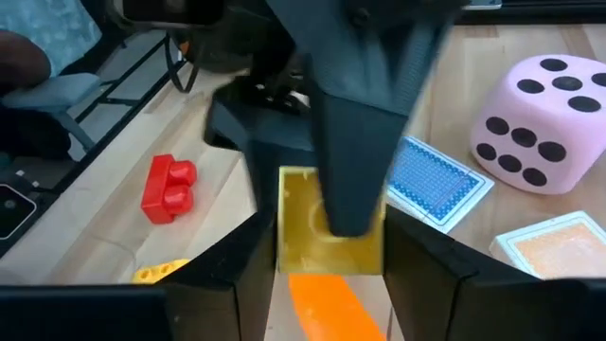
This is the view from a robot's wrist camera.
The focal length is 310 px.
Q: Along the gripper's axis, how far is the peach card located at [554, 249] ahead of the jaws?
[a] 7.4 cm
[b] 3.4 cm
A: a
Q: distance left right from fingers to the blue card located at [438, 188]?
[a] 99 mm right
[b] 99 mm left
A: a
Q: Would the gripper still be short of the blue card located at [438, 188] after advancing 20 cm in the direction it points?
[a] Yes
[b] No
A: b
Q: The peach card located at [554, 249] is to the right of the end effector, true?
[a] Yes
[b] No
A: a
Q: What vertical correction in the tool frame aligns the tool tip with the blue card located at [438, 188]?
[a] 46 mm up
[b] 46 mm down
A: b
